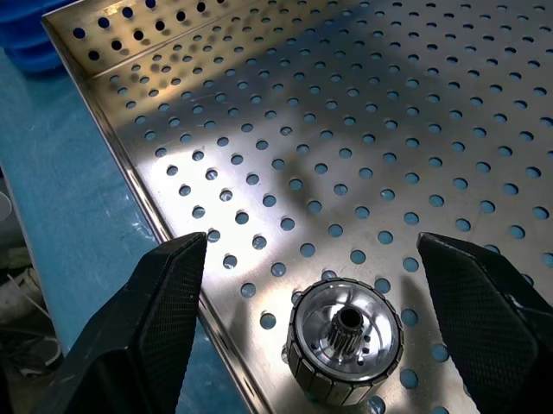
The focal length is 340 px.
Prompt: Camera-to-roller at [346, 341] range in centimeters? Number only.
Response: 9.5

Prompt: Find the distance between pixel [529, 195] and the camera. I need it in centimeters. Number only.
Response: 14.3

Prompt: Distance between the roller at [346, 341] and pixel [176, 389] please
I need it in centimeters. Number only.
Response: 4.7

